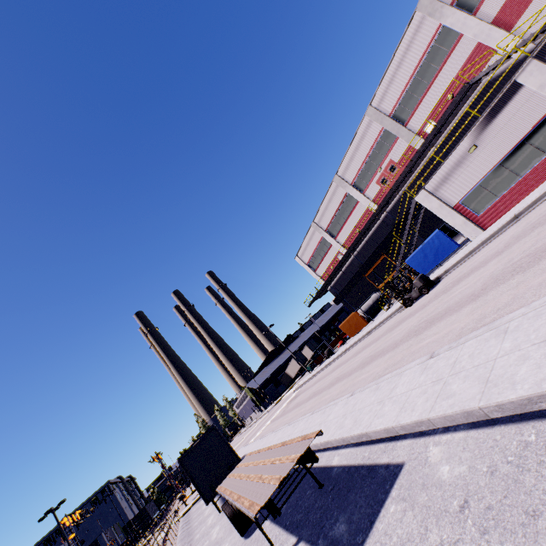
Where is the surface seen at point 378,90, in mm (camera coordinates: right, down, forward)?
(10046, -17449, 26031)

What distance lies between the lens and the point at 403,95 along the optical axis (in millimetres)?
24844

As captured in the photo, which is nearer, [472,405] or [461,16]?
[472,405]

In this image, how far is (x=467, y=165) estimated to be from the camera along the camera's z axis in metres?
17.5

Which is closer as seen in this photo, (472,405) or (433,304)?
(472,405)

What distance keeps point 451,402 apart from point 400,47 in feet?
96.0

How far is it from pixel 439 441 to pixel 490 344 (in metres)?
2.30

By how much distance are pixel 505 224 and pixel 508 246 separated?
4100mm

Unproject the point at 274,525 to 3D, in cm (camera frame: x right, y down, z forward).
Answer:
(4, 817, 881)

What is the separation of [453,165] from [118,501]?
97.1 meters

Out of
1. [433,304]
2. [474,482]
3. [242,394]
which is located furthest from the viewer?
[242,394]

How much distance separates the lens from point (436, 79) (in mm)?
22719

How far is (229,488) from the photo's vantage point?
10.2 meters

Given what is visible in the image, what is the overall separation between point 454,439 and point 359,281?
115ft

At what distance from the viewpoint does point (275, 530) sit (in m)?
8.49

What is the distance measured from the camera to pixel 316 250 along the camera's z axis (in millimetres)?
42281

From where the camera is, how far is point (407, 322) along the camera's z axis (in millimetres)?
16328

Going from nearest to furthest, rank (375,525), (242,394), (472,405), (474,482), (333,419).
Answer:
(474,482) < (472,405) < (375,525) < (333,419) < (242,394)

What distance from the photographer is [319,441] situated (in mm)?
10312

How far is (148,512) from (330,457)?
59448 mm

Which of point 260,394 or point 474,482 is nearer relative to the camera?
point 474,482

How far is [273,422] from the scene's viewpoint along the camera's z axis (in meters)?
33.1

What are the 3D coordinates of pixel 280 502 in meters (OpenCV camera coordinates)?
(0.27, 8.45, 10.04)
